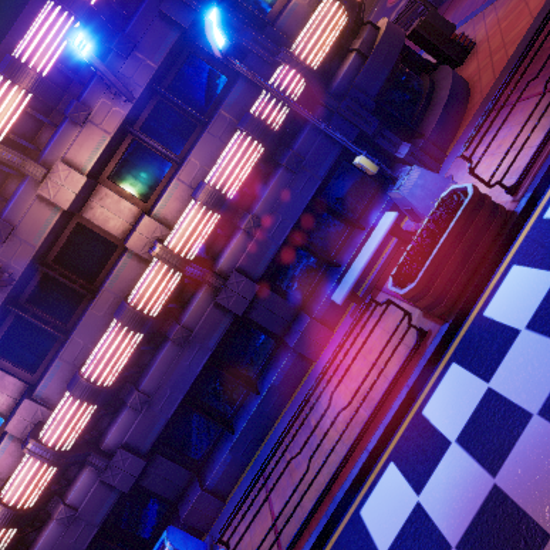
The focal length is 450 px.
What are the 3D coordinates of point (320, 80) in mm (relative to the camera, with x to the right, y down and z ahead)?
(1060, -4589, 10248)

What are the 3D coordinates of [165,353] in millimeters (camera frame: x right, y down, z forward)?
(-2637, 1814, 11169)

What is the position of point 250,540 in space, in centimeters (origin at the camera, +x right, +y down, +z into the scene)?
(-49, 528, 969)

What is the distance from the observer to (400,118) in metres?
11.3

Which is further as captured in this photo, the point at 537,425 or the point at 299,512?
the point at 299,512

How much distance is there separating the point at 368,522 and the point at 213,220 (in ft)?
21.0

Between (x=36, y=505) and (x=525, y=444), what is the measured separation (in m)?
10.3

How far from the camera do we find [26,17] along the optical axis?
961cm

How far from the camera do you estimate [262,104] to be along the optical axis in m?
9.82

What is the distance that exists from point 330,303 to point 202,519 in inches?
243

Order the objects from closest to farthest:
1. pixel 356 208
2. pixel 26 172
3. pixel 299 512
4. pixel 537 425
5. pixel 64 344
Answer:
pixel 537 425, pixel 299 512, pixel 26 172, pixel 64 344, pixel 356 208

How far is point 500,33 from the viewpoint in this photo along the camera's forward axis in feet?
41.5

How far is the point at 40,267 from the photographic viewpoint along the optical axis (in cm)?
1059

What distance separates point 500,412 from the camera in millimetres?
6002

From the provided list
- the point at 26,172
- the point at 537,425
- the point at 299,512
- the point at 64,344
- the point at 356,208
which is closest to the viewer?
the point at 537,425

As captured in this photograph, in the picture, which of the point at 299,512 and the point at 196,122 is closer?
the point at 299,512

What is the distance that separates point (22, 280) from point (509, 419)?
10.2m

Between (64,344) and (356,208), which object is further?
(356,208)

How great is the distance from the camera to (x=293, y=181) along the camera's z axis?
11.0 metres

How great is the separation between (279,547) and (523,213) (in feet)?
23.7

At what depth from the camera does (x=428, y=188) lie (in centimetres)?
1000

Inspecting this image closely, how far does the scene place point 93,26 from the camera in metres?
9.48

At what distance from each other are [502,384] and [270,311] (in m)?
6.46
